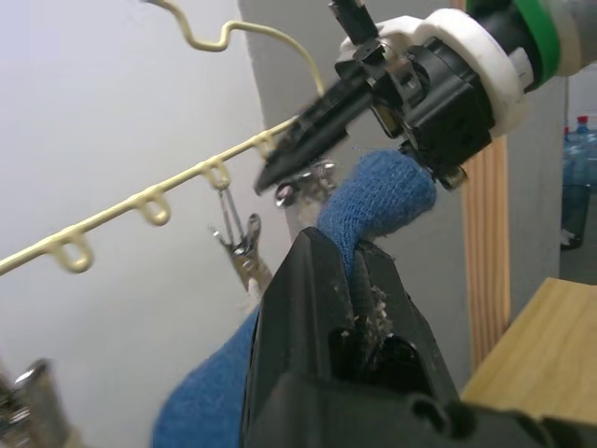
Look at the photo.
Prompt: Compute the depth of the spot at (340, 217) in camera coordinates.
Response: 0.093 m or so.

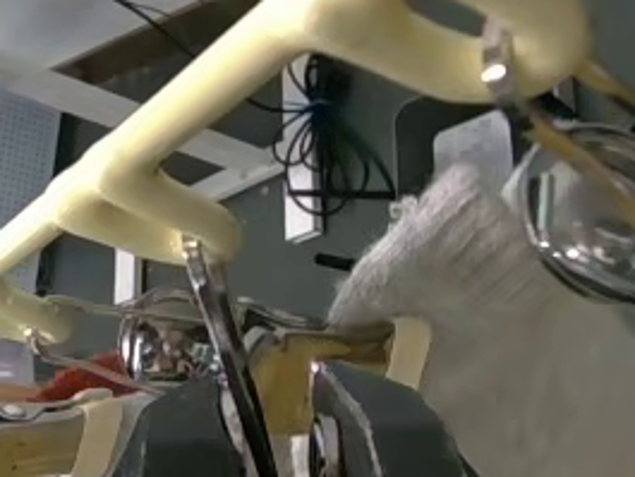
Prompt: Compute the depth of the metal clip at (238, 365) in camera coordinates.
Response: 0.095 m or so.

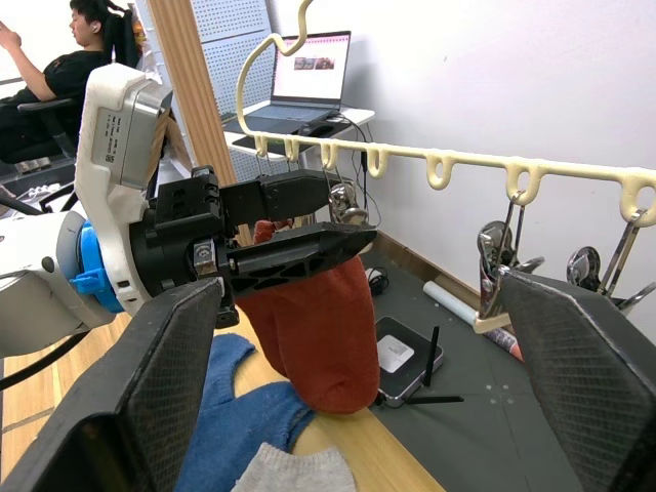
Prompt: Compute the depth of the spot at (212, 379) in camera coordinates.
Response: 0.411 m or so.

